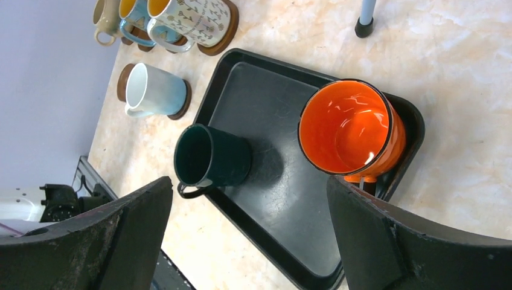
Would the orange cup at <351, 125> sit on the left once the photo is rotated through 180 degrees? Yes.
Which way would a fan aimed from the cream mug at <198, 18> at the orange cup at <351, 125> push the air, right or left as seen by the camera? Right.
